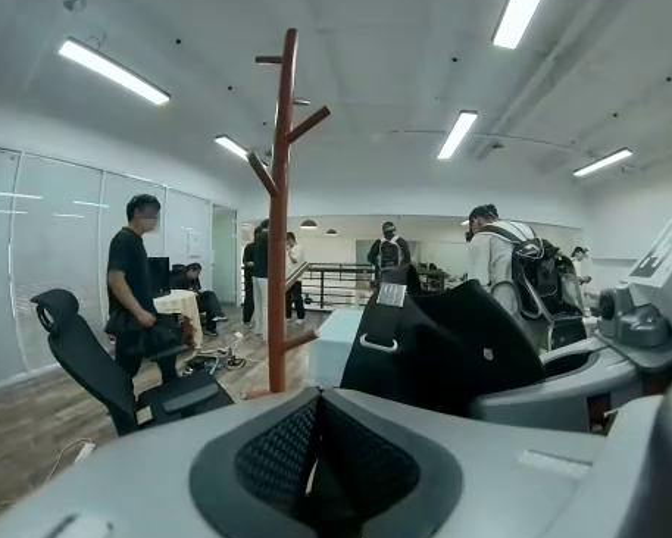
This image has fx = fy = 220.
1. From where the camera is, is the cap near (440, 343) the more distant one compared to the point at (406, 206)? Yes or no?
No.
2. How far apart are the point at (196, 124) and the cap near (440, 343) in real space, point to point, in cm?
436.3 cm.
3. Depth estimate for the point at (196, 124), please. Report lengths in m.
2.904 m.
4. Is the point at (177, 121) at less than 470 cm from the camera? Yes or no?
Yes.
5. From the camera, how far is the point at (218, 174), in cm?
406.2 cm.
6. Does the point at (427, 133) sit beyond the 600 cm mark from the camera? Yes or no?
No.
